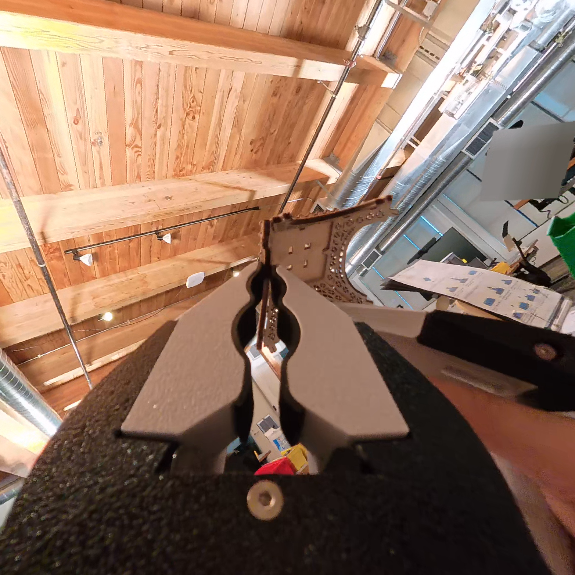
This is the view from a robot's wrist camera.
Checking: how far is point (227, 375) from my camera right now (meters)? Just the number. 0.076
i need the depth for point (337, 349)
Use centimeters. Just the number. 8.7
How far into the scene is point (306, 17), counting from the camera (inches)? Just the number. 100.8
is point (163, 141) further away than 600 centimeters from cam no
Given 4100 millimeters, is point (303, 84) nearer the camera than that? yes
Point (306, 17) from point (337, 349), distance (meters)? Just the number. 3.349
